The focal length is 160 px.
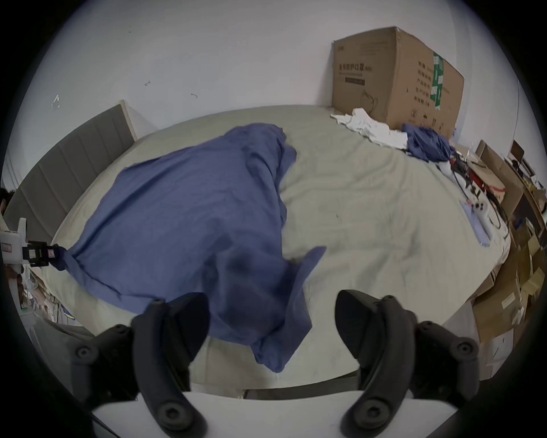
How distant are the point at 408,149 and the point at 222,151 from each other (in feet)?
1.99

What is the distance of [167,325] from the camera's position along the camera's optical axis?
0.176 ft

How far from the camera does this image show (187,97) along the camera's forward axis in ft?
2.58

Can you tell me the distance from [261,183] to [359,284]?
20.9 cm

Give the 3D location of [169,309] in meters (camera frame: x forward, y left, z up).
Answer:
(0.065, 0.054, -0.047)

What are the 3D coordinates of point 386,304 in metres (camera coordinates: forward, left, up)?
(0.062, -0.057, -0.043)

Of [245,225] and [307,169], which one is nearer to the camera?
[245,225]

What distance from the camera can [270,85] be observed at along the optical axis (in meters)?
0.81

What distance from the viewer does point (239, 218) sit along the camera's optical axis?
0.726 ft

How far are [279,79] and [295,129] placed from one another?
25.97 inches

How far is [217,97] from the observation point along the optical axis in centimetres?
83.2

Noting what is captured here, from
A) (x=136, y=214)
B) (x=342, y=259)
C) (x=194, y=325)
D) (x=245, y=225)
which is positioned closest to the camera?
(x=194, y=325)

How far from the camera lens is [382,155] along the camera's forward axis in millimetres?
369

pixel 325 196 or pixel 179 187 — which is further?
pixel 179 187

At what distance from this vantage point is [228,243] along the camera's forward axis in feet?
0.64

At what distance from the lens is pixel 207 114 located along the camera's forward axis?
812 mm

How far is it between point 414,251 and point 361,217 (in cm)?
10.2

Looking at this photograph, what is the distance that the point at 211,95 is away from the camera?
0.81 m

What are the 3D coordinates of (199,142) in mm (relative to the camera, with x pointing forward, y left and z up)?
(449, 236, 246)

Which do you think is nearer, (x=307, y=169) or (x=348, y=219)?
(x=348, y=219)

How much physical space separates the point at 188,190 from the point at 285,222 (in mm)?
197

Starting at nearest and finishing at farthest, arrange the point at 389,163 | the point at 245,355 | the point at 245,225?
the point at 245,355 → the point at 245,225 → the point at 389,163

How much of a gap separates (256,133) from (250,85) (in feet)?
2.58
